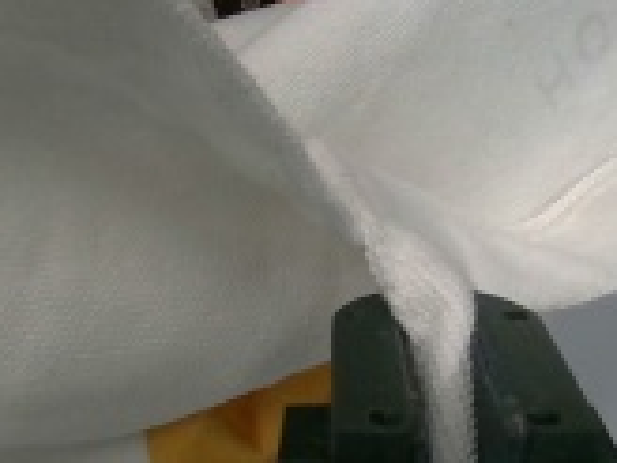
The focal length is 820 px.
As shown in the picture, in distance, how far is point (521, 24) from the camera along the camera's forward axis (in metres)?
0.14

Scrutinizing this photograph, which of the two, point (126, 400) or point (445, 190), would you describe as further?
point (445, 190)

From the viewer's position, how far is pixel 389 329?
9.2cm

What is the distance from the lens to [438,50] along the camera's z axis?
13.5 cm

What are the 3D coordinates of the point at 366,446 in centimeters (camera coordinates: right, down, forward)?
(0.5, 2.0, 7.4)

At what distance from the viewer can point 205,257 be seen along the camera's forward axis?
102mm

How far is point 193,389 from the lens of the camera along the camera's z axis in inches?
4.28

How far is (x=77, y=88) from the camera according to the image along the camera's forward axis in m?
0.09

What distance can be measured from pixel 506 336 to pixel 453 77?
0.209 ft

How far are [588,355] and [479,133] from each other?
0.05m

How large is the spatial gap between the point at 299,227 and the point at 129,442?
4.2cm

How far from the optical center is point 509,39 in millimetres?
145

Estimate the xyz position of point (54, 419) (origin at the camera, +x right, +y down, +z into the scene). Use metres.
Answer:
(-0.032, 0.024, 0.104)

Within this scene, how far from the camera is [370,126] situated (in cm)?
13.2

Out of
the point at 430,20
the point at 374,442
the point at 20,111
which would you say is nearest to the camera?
the point at 374,442

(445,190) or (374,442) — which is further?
(445,190)

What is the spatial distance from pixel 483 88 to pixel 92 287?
8.0cm

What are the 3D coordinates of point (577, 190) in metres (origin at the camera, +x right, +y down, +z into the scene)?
(0.054, -0.008, 0.164)

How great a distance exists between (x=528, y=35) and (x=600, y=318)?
0.192 feet

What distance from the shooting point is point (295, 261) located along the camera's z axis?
4.27 inches

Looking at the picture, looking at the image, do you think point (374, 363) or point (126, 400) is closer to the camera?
point (374, 363)

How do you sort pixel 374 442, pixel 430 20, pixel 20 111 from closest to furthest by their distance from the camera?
pixel 374 442, pixel 20 111, pixel 430 20

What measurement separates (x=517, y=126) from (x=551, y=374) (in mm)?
84
